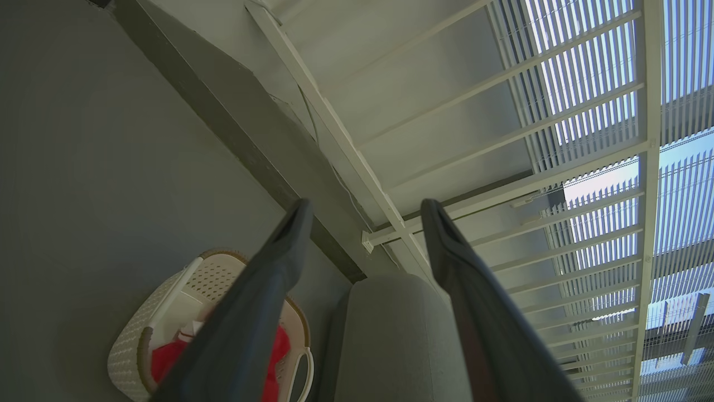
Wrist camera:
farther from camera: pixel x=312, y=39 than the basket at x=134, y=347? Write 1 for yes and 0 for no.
1
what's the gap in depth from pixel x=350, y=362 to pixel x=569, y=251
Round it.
17 inches
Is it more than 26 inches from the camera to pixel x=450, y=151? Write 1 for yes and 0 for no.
1
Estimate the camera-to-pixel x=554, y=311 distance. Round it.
49 inches
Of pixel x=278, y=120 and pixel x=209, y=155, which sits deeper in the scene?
Pixel x=278, y=120
